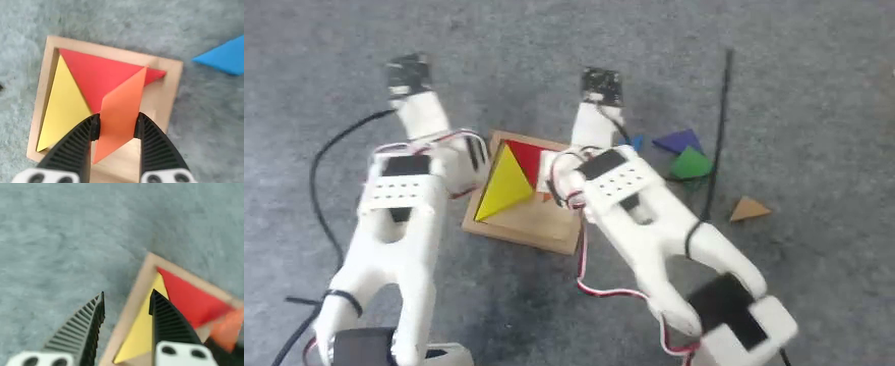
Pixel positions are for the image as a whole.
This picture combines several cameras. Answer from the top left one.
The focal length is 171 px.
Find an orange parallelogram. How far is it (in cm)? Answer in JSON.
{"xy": [118, 114], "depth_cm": 11.5}
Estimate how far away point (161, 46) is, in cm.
14.1
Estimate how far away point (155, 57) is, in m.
0.134
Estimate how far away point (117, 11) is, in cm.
15.1
